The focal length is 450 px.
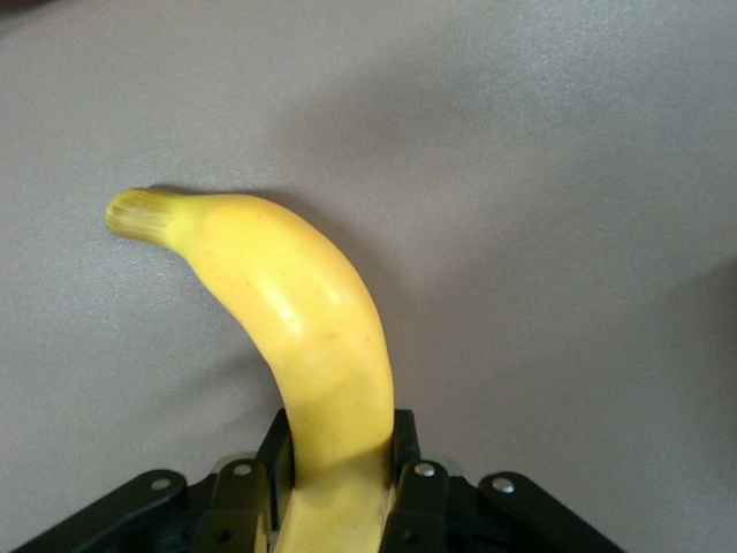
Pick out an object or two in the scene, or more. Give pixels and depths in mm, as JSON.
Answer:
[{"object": "worktop", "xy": [554, 173], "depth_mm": 156}]

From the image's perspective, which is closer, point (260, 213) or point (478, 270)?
point (260, 213)

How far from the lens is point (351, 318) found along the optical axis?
12.6 cm

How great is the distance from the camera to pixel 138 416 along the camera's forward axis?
0.565 feet

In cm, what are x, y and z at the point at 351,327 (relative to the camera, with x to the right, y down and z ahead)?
(-0.6, 1.3, 12.6)

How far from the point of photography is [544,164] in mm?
156

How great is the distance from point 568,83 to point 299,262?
4.31 inches

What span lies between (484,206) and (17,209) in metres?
0.163

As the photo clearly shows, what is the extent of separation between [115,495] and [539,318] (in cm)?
14.4

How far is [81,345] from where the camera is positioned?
0.165 meters

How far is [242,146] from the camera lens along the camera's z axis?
0.498ft

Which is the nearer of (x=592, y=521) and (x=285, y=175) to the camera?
(x=285, y=175)

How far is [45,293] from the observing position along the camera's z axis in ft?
0.528

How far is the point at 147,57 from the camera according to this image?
0.476 ft

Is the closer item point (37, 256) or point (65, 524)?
point (65, 524)

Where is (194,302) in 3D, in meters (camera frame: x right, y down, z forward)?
(-0.065, 0.008, 0.163)

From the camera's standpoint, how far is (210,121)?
15.0 cm

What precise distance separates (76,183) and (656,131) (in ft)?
0.665
